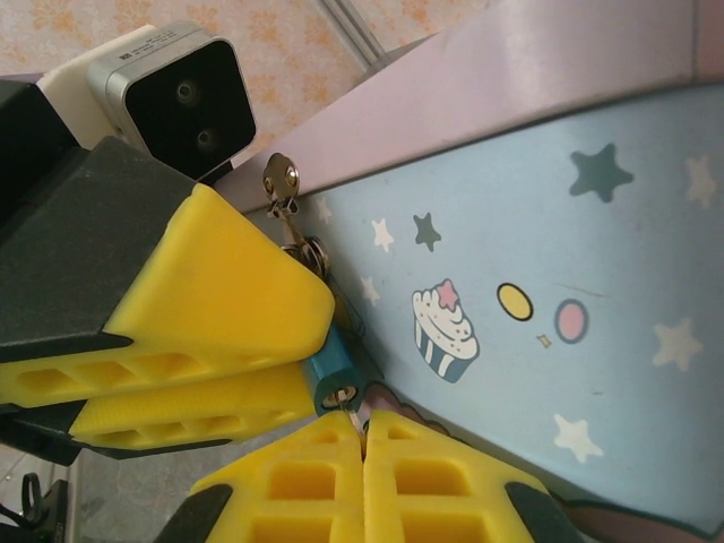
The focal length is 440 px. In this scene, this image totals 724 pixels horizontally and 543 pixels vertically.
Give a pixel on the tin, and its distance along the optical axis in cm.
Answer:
(543, 283), 5.7 cm

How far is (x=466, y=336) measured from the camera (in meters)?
0.07

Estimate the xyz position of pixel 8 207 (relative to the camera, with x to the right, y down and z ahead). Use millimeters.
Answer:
(-80, -14, 98)

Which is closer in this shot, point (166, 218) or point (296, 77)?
point (166, 218)

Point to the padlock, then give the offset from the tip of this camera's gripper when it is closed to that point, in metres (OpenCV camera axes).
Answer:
(333, 369), offset (-0.007, -0.014, -0.003)

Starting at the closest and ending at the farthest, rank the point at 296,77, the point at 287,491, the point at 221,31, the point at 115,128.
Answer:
the point at 287,491
the point at 115,128
the point at 221,31
the point at 296,77

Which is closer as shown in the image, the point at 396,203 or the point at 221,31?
the point at 396,203

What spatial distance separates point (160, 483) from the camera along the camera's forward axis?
354 mm

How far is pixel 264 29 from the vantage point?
70.3 cm

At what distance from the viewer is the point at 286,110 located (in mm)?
747

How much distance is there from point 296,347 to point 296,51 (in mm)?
757

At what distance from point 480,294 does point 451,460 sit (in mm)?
28

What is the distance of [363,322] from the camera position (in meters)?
0.10

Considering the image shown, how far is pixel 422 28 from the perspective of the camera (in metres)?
0.67

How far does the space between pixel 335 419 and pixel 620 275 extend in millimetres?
58

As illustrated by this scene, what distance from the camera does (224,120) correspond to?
158 mm

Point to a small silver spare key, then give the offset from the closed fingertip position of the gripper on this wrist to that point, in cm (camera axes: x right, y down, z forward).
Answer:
(281, 179), offset (-2.1, -5.7, 1.5)

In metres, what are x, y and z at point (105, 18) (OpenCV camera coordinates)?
(-0.355, -0.339, 0.597)

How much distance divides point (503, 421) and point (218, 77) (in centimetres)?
13.8

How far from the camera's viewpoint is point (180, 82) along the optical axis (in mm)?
139
